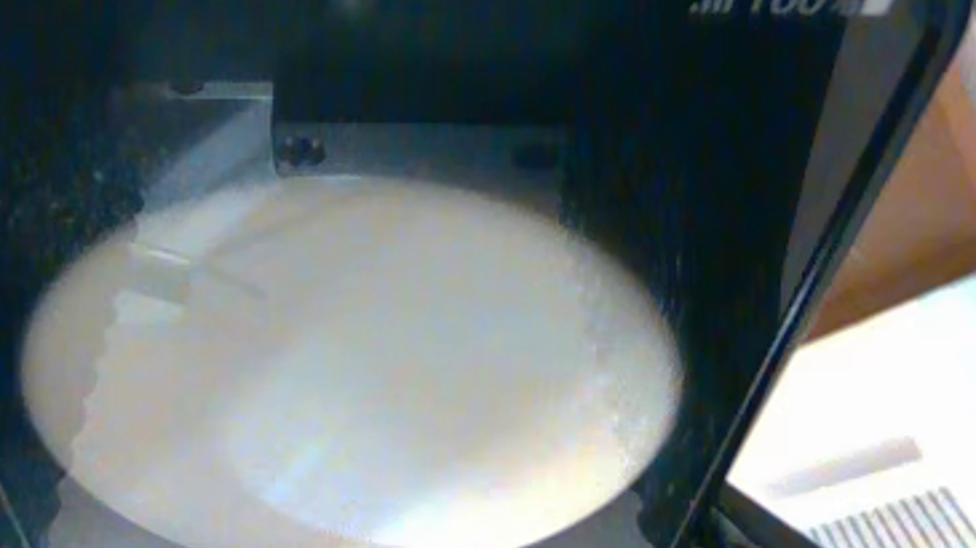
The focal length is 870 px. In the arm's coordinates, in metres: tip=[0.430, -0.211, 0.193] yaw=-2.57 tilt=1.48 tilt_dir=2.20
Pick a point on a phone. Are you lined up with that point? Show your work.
Phone: pixel (356, 148)
Spot straight below the gripper: (353, 519)
Offset right in the picture ≈ 0.025 m
Offset up in the picture ≈ 0.018 m
Picture right, in the arm's axes = (cos(yaw), sin(yaw)) = (cos(-2.57), sin(-2.57)) = (-0.841, -0.541)
Picture up, in the arm's axes = (-sin(yaw), cos(yaw)) = (0.541, -0.841)
Move = offset right · picture right + offset up · picture up = 0.025 · (-0.841, -0.541) + 0.018 · (0.541, -0.841) = (-0.011, -0.029) m
New position = tip + move = (0.430, -0.211) + (-0.011, -0.029) = (0.419, -0.240) m
Distance to move = √((-0.011)² + (-0.029)²) = 0.031 m
Lined up (within 0.02 m)? 0.031 ≥ 0.02, so no
